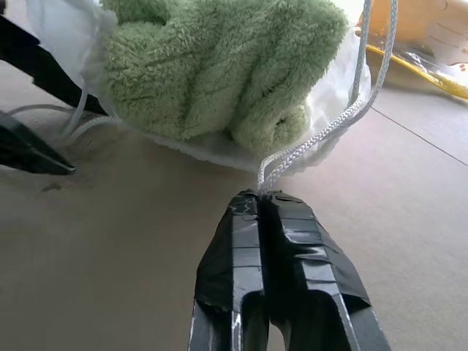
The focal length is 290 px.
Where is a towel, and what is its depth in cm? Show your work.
Location: (195, 67)
Edges: (104, 77), (319, 77)
Size in pixels = 319 - 104 = 215 px
Physical size ~ 7.6 cm
Depth = focal length * physical size / size in pixels = 290 * 7.6 / 215 = 10.3 cm
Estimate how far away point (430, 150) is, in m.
0.234
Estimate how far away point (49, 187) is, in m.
0.150
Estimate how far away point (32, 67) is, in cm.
14.7
